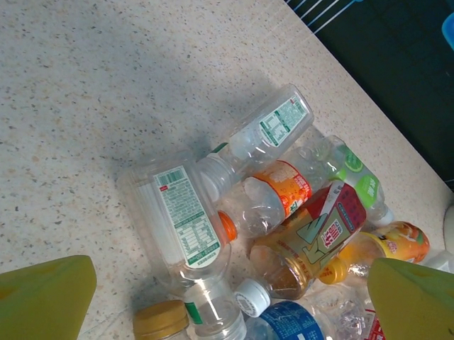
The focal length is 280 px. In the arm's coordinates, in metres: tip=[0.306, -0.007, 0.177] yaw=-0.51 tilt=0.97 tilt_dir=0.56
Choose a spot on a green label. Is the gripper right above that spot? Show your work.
Green label: pixel (193, 312)
Spot straight below the gripper: (114, 265)
Error right in the image: about 0.055 m
Error up in the image: about -0.033 m
Image right, in the arm's axes = (cos(yaw), sin(yaw)) = (cos(-0.51), sin(-0.51)) = (0.873, -0.488)
Image up, in the arm's axes = (-sin(yaw), cos(yaw)) = (0.488, 0.873)
Move = error right * image right + error up * image up = 0.055 * (0.873, -0.488) + (-0.033) * (0.488, 0.873) = (0.032, -0.056) m
Goal = tip + move = (0.306, -0.007) + (0.032, -0.056) = (0.338, -0.063) m
Distance to move = sqrt(0.032^2 + (-0.056)^2) = 0.064 m
Lined up (within 0.02 m)? 0.064 >= 0.02, so no
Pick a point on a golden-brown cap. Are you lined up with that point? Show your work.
Golden-brown cap: pixel (161, 320)
Spot straight below the gripper: (114, 265)
Error right in the image: about 0.027 m
Error up in the image: about -0.036 m
Image right, in the arm's axes = (cos(yaw), sin(yaw)) = (cos(-0.51), sin(-0.51)) = (0.873, -0.488)
Image up, in the arm's axes = (-sin(yaw), cos(yaw)) = (0.488, 0.873)
Move = error right * image right + error up * image up = 0.027 * (0.873, -0.488) + (-0.036) * (0.488, 0.873) = (0.006, -0.045) m
Goal = tip + move = (0.306, -0.007) + (0.006, -0.045) = (0.312, -0.052) m
Distance to move = sqrt(0.006^2 + (-0.045)^2) = 0.045 m
Lined up (within 0.02 m)? 0.045 >= 0.02, so no
